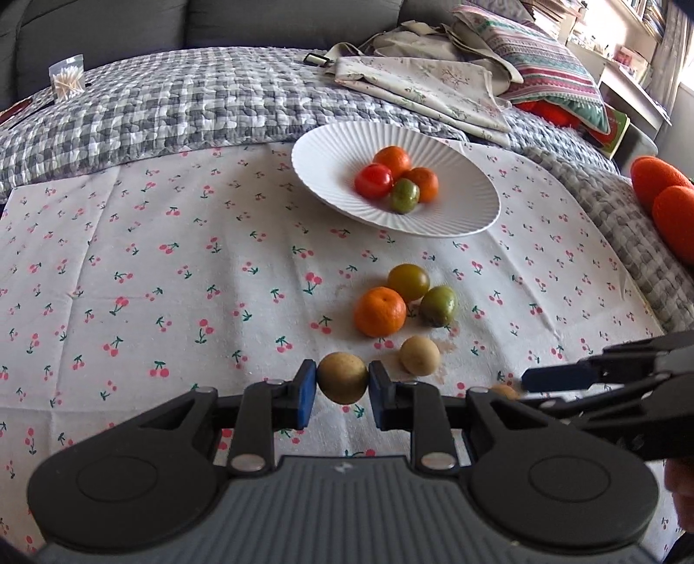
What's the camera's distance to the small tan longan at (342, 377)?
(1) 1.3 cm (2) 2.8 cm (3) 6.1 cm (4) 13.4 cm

(4)

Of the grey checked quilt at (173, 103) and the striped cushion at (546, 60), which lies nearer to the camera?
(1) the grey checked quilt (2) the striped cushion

(1)

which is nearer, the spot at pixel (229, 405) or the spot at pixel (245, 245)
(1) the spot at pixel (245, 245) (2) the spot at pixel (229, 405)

(2)

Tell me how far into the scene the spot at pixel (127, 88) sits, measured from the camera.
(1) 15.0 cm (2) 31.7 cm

(2)

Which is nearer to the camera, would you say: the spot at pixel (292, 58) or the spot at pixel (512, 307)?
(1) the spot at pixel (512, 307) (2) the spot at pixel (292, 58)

(1)

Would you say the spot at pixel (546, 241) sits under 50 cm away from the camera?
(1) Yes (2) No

(1)

